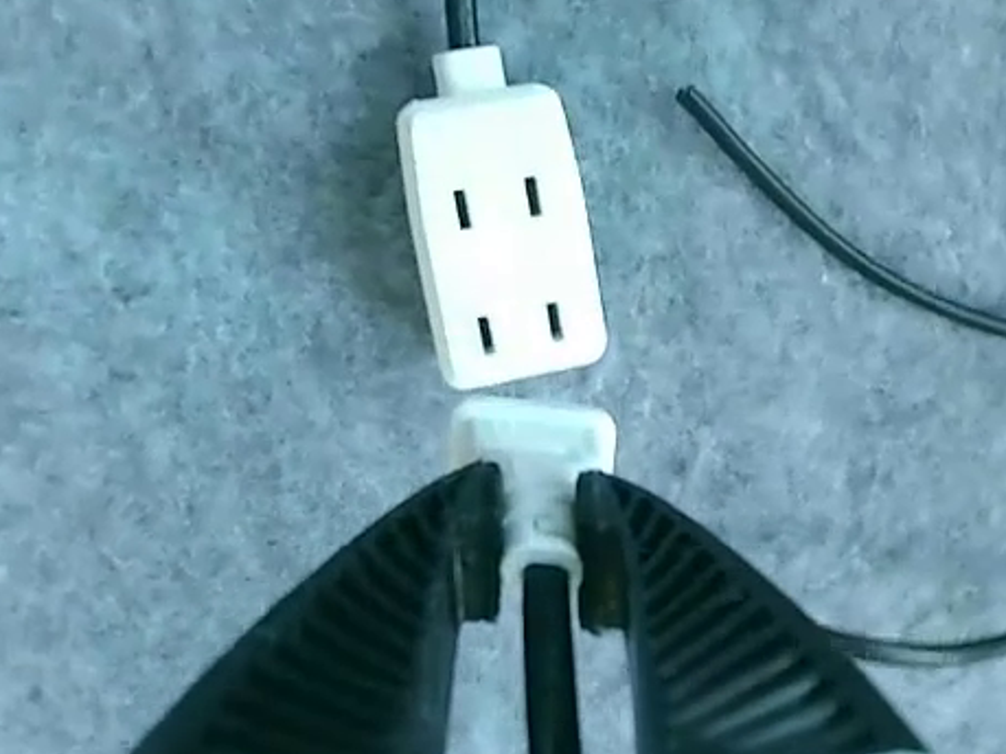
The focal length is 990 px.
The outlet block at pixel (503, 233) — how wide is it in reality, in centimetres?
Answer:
Best guess: 2.9 centimetres.
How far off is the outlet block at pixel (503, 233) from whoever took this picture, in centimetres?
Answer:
Its depth is about 16.4 centimetres.
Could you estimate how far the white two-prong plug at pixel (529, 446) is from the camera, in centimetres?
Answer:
The white two-prong plug at pixel (529, 446) sits about 13.2 centimetres away.
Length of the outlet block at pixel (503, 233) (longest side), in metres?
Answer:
Probably 0.055 metres.
